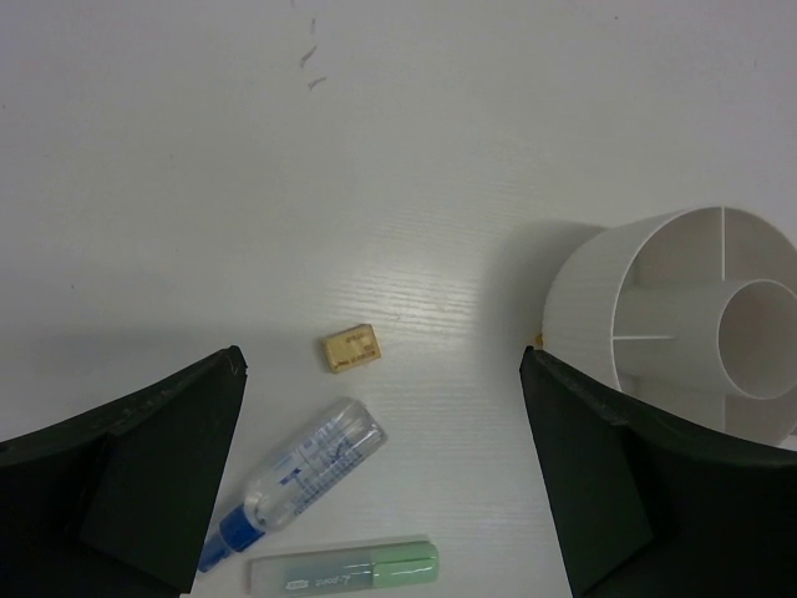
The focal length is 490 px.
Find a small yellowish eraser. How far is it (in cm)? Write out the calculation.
Pixel: (350, 349)
Edge pixels: (326, 357), (377, 340)
Size in pixels = sqrt((377 - 326)**2 + (357 - 340)**2) = 54 px
Real size ~ 3.3 cm
Distance = focal length * real size / size in pixels = 490 * 3.3 / 54 = 29.9 cm
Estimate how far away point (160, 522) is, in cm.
9.8
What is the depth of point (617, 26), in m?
0.37
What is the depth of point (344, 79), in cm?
31.6
